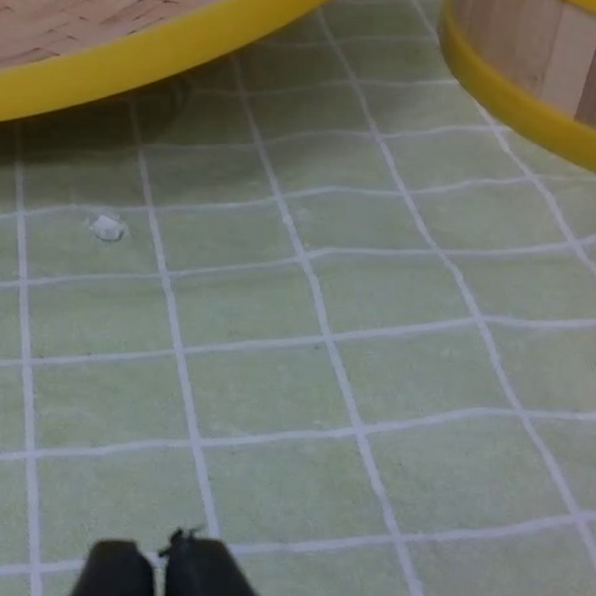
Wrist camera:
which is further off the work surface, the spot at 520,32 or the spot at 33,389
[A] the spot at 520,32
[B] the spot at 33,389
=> A
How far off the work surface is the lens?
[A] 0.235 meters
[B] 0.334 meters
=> A
